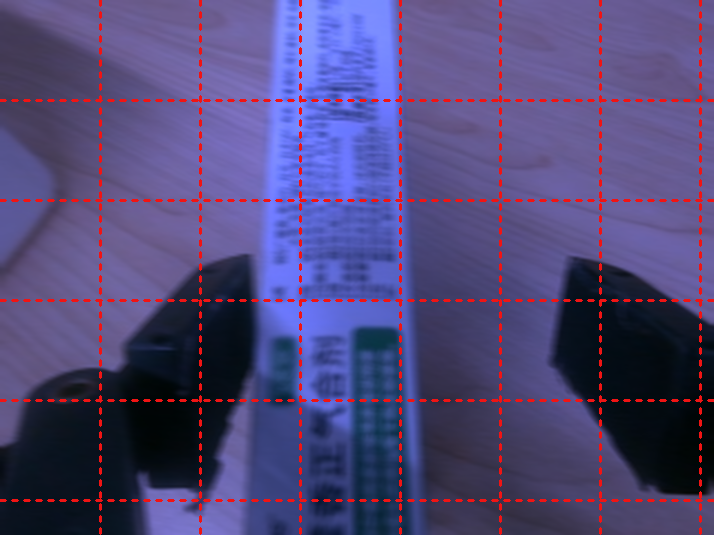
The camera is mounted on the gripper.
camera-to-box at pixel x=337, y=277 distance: 86 millimetres.
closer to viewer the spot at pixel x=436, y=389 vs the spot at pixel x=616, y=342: The spot at pixel x=616, y=342.
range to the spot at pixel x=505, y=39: 223 millimetres.
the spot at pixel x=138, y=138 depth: 212 millimetres.
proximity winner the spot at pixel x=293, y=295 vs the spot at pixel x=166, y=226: The spot at pixel x=293, y=295.
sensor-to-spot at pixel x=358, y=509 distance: 73 millimetres.
